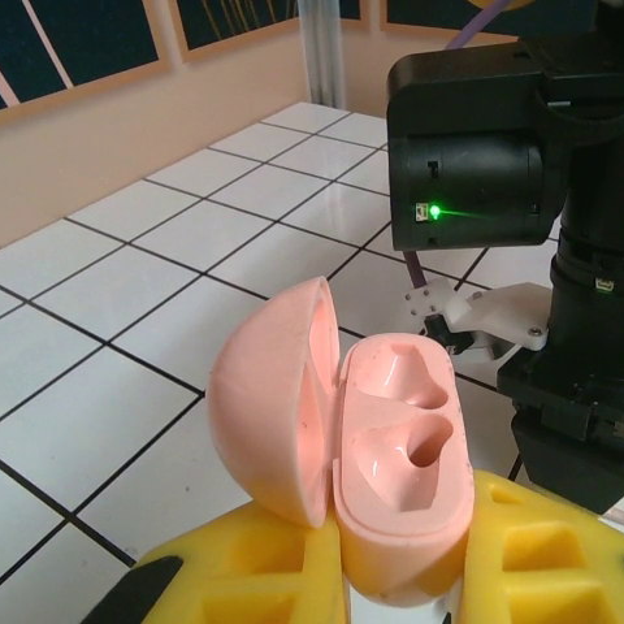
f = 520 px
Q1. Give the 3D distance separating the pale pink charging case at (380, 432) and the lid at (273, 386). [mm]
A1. about 19 millimetres

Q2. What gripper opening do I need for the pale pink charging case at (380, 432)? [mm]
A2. about 42 millimetres

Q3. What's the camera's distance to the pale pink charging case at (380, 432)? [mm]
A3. about 77 millimetres

